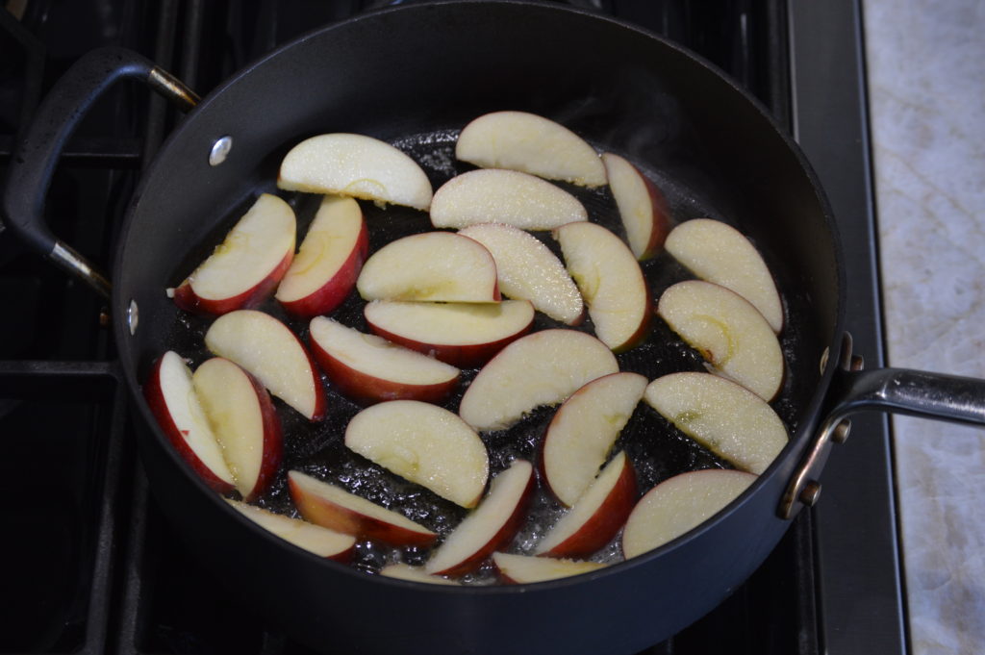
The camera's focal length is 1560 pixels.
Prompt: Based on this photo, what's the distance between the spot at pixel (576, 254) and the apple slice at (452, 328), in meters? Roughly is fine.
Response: 0.07 meters

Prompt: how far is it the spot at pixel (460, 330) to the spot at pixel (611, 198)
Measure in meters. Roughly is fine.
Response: 0.11 meters

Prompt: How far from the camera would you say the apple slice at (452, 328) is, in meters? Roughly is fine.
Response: 0.67 meters

